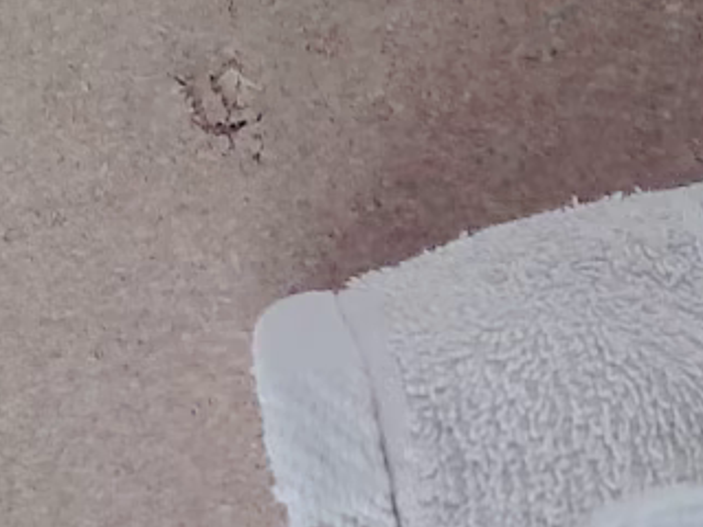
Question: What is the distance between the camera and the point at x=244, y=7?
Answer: 19.8 cm.

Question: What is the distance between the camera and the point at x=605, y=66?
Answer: 19.4 cm.

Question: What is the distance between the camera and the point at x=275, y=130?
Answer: 19.9 cm.

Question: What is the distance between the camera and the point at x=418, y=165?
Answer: 19.7 cm.

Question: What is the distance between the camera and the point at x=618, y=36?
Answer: 19.3 cm.

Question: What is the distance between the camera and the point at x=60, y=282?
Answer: 20.4 cm.

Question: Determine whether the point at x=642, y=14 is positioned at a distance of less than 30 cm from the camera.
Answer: Yes.

